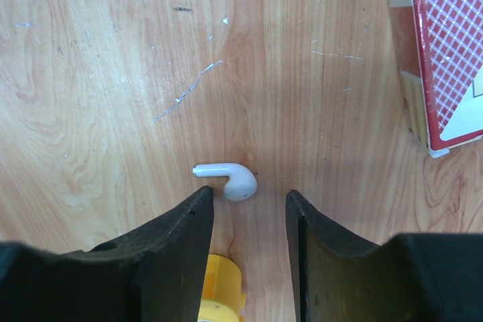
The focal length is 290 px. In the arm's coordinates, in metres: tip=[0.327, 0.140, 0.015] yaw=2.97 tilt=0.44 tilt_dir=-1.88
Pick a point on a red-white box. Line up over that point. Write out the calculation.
Red-white box: at (471, 43)
Going straight down, the gripper lands at: (248, 194)
Error right in the image ~ 0.081 m
Error up in the image ~ 0.073 m
Image right, in the arm's axes = (cos(yaw), sin(yaw)) = (cos(2.97), sin(2.97)) = (-0.985, 0.171)
Image up, in the arm's axes = (-sin(yaw), cos(yaw)) = (-0.171, -0.985)
Move = error right * image right + error up * image up = 0.081 * (-0.985, 0.171) + 0.073 * (-0.171, -0.985) = (-0.092, -0.058) m
New position = tip + move = (0.327, 0.140) + (-0.092, -0.058) = (0.235, 0.082) m
Length of the move = sqrt((-0.092)**2 + (-0.058)**2) = 0.109 m
Already lined up (within 0.02 m)? 0.109 >= 0.02, so no
